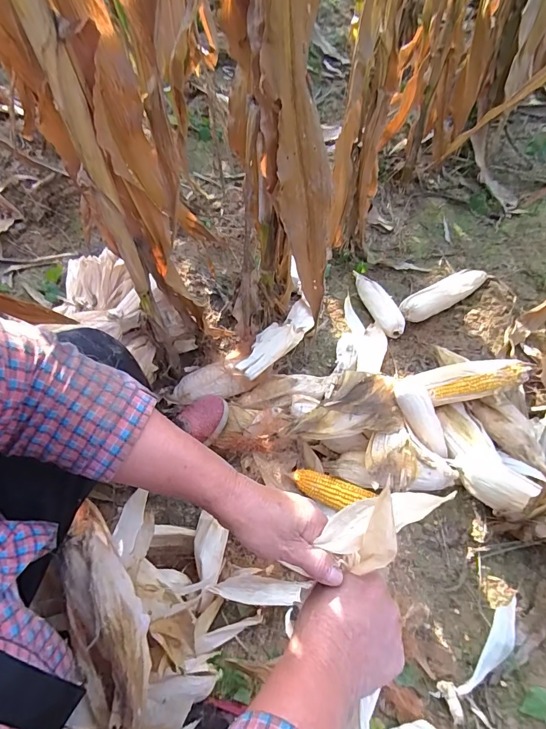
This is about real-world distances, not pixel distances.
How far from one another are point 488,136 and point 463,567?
1568 mm

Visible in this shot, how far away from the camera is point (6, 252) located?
128.1cm

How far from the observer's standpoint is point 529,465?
0.74 meters

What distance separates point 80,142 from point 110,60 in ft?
0.35

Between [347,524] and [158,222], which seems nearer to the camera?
[347,524]

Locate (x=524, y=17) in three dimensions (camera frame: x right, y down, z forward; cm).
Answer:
(67.3, -92.7, 103.4)

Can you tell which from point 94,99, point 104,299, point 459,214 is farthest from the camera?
point 459,214

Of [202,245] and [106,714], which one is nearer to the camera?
[106,714]

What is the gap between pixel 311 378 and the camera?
82.7 cm

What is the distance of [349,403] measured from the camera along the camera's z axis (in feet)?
2.23

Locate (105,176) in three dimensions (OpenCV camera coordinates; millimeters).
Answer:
(-219, -246, 506)

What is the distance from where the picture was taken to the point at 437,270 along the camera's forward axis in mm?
1101

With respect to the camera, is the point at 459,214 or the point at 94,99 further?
the point at 459,214

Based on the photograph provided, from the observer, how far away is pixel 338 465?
0.70 meters

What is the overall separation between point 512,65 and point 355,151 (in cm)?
72.5

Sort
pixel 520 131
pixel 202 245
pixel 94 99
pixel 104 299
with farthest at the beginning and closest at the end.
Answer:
pixel 520 131 > pixel 202 245 > pixel 104 299 > pixel 94 99

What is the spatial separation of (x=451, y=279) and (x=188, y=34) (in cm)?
90.8

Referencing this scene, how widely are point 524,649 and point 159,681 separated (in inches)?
20.94

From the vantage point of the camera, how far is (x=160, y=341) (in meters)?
0.74

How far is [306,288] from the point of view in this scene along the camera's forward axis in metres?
0.74

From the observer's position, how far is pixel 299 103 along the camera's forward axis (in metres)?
0.57

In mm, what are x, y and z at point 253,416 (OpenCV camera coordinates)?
(-39, 105, 778)

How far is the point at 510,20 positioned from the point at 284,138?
967mm
